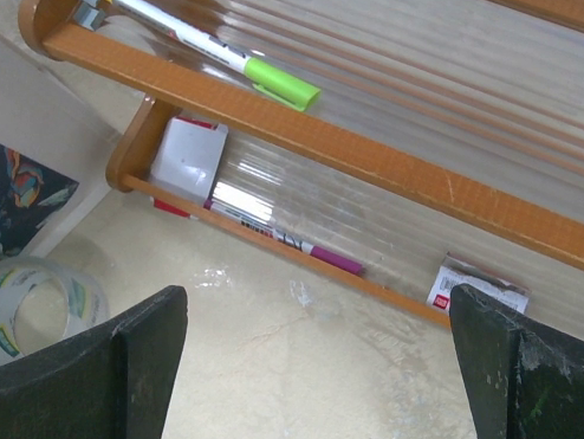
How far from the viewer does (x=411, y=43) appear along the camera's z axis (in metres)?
0.426

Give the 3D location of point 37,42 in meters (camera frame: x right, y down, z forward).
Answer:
(-0.143, -0.099, 0.273)

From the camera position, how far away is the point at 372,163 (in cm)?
23.7

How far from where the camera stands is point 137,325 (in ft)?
0.366

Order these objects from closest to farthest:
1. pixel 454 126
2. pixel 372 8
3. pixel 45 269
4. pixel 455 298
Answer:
pixel 455 298
pixel 45 269
pixel 454 126
pixel 372 8

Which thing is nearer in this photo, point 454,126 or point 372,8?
point 454,126

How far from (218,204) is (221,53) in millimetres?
165

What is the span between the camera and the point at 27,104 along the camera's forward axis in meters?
0.326

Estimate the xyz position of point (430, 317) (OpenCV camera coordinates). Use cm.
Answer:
(10.3, 7.3, 33.5)

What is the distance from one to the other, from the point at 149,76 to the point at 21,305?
0.260 meters

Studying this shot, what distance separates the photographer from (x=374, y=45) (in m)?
0.430

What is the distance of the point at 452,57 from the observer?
0.417 m

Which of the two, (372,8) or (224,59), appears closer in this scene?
(224,59)

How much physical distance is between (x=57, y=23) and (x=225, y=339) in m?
0.245

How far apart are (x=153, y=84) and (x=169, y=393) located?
0.181m

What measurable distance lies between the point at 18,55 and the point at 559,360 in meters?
0.343

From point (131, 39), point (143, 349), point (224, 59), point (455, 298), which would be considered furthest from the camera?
point (131, 39)

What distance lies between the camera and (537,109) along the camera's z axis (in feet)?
1.293

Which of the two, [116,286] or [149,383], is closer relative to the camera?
[149,383]

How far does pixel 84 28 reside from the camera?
0.911 feet

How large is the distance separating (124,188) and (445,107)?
285mm

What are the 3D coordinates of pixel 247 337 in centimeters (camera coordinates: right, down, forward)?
(-3.6, 9.6, 37.6)

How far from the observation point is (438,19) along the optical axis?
1.405ft
